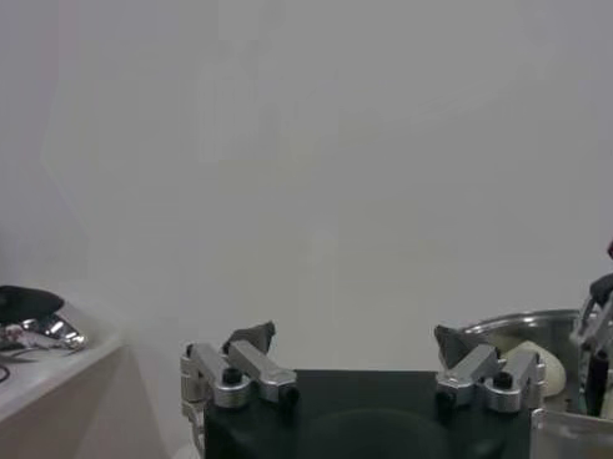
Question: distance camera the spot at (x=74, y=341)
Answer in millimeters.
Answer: roughly 675 millimeters

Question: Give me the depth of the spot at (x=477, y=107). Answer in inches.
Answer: roughly 25.5 inches

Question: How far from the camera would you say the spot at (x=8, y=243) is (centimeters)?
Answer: roughly 73.6 centimeters

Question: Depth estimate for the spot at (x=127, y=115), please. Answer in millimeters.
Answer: roughly 690 millimeters

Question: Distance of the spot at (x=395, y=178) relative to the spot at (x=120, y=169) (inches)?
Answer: roughly 17.9 inches

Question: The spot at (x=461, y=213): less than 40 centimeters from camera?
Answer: no

